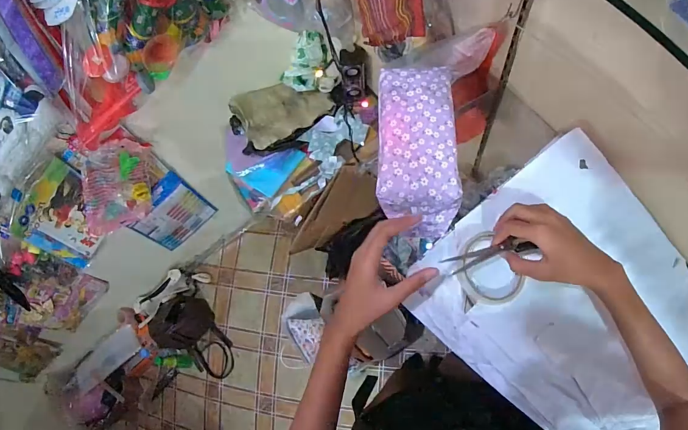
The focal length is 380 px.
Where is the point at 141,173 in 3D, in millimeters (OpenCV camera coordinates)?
(-583, -116, 945)

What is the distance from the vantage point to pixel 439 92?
484 mm

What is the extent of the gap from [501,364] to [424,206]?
218mm

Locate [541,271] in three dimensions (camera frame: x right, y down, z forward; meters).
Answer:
(0.211, 0.061, 0.359)

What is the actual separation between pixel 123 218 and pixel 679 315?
4.359 ft

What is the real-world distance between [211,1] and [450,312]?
738mm

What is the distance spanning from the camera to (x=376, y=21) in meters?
0.515

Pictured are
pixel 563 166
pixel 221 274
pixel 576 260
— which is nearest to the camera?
pixel 576 260

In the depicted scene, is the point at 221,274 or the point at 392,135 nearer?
the point at 392,135

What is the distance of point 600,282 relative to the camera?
0.323 metres

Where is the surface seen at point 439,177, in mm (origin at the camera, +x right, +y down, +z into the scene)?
(114, -46, 441)

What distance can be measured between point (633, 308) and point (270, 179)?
88.7 centimetres

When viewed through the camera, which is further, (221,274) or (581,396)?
(221,274)

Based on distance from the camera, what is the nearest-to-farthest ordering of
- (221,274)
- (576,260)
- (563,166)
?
(576,260) < (563,166) < (221,274)

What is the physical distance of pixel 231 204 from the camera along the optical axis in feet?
5.321

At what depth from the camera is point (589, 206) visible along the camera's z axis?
0.431 meters

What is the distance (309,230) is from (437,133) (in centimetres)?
71.3

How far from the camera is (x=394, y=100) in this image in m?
0.486

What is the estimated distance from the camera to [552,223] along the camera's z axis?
0.360 m

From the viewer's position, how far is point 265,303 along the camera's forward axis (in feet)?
4.961

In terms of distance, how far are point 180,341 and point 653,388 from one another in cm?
165.1

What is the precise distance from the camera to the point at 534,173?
1.505 feet
